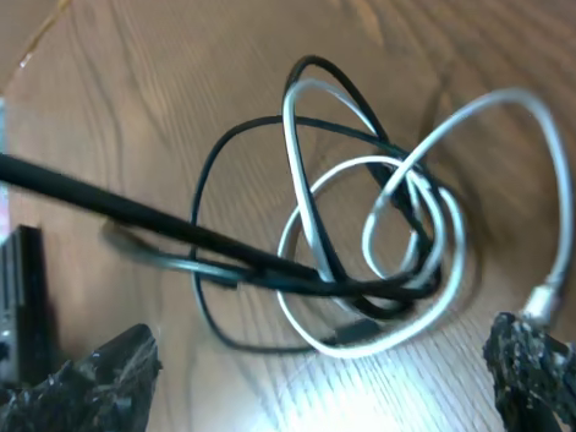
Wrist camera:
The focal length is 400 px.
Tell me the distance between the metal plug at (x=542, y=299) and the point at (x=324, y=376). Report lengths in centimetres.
11.6
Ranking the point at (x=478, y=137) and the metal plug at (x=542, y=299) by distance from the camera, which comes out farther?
point at (x=478, y=137)
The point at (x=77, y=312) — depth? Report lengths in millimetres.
373
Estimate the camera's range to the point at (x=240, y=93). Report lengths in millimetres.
327
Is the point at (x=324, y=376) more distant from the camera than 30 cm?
No
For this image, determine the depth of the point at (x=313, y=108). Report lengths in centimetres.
27.5
